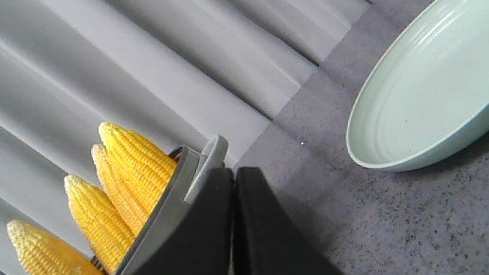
Euclidean distance to the white plate seen at <461, 65> from fingertips: 12 inches
